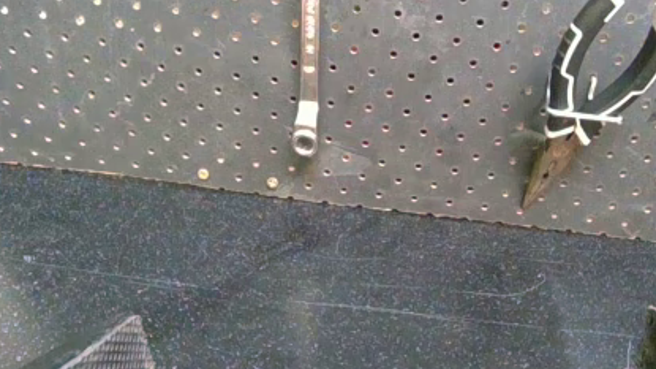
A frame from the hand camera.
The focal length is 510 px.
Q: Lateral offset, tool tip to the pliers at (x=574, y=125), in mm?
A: My estimate is 102 mm right.
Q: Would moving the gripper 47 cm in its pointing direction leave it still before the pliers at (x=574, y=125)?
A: No.
